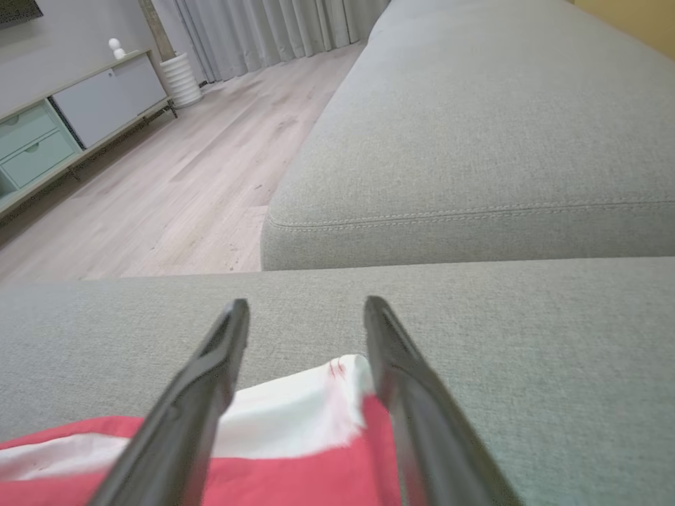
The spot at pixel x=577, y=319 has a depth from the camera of 19.6 cm.
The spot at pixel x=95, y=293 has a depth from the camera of 33.2 cm.
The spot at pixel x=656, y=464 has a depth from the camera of 12.9 cm.
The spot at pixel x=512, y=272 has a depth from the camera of 24.4 cm.
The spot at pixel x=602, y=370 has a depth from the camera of 16.5 cm.
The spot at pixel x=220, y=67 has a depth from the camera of 354.8 cm.
